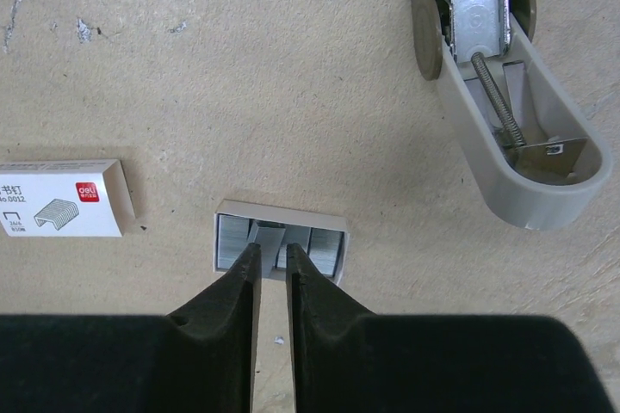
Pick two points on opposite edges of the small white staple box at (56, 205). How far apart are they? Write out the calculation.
Actual size ≈ 3.2 cm
Edges: (55, 161), (57, 235)
Size in pixels = √((57 − 55)² + (235 − 161)²) = 74 px
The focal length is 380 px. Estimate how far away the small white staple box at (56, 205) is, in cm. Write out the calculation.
Depth = focal length × actual size ÷ size in pixels = 380 × 3.2 ÷ 74 = 16.4 cm
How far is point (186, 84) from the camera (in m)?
0.143
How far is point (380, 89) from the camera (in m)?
0.138
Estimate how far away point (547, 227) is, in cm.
8.4
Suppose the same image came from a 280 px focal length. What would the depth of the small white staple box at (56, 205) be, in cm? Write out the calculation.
Depth = focal length × actual size ÷ size in pixels = 280 × 3.2 ÷ 74 = 12.1 cm
